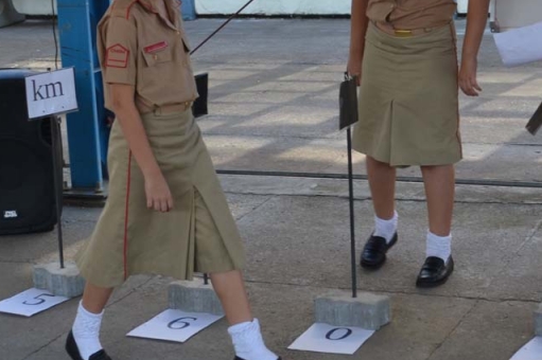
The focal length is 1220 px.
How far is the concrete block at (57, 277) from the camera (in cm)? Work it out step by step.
Endpoints: (32, 280), (83, 280)
Physical span: about 19.8 cm
Apparent span = 83 - 32 = 51 px
Distance = focal length * physical span / apparent span = 1220 * 19.8 / 51 = 473.6 cm
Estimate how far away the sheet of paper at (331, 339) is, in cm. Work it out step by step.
Endpoints: (288, 347), (374, 331)
Physical span: about 29.9 cm
Apparent span = sqrt((374 - 288)^2 + (347 - 331)^2) = 87 px
Distance = focal length * physical span / apparent span = 1220 * 29.9 / 87 = 419.3 cm
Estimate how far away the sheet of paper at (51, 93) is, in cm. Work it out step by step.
Endpoints: (26, 96), (75, 90)
Physical span: about 19.4 cm
Apparent span = sqrt((75 - 26)^2 + (96 - 90)^2) = 49 px
Distance = focal length * physical span / apparent span = 1220 * 19.4 / 49 = 483.0 cm
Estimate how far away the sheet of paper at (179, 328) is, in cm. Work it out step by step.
Endpoints: (126, 335), (220, 316)
Physical span: about 34.1 cm
Apparent span = sqrt((220 - 126)^2 + (335 - 316)^2) = 96 px
Distance = focal length * physical span / apparent span = 1220 * 34.1 / 96 = 433.4 cm
